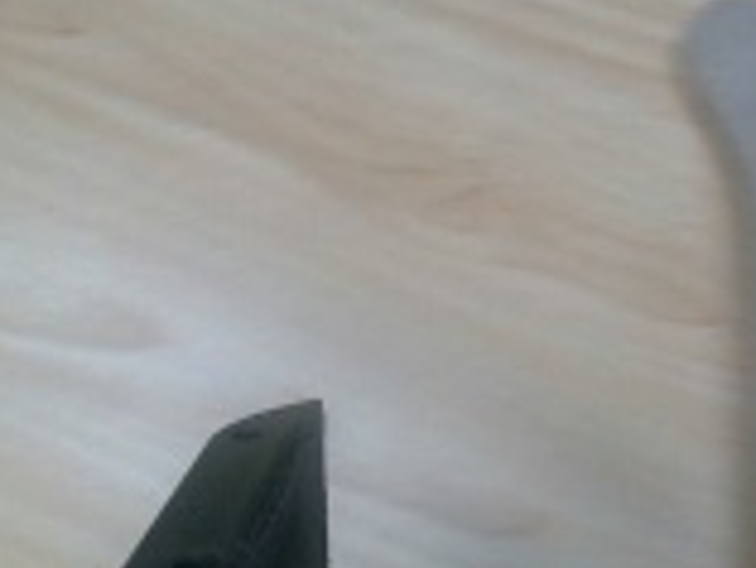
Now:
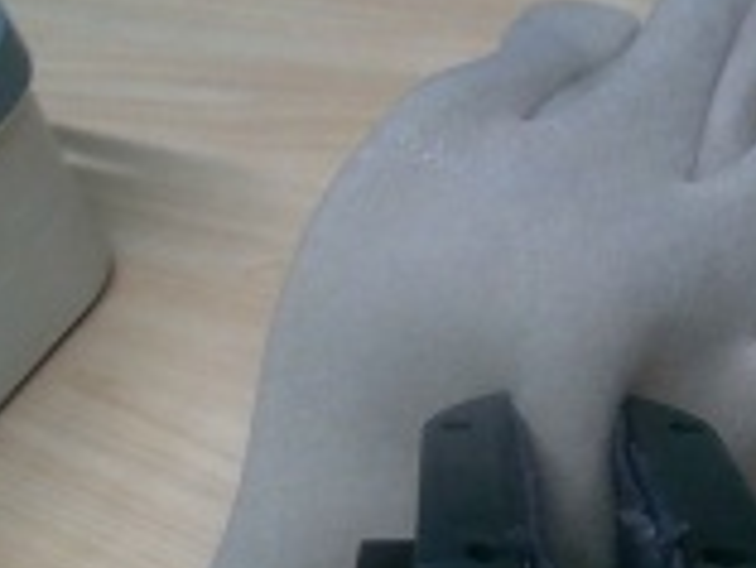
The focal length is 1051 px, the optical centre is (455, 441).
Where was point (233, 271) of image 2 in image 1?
out of view
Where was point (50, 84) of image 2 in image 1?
out of view
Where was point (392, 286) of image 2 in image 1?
out of view
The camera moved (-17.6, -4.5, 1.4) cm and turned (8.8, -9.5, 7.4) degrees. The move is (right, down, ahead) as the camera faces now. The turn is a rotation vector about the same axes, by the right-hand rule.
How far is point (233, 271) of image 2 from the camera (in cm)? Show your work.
Match in image 1: out of view, so can't triangulate
Depth ≈ 33.8 cm
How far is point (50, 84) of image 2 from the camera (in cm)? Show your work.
Match in image 1: out of view, so can't triangulate
Depth ≈ 42.6 cm
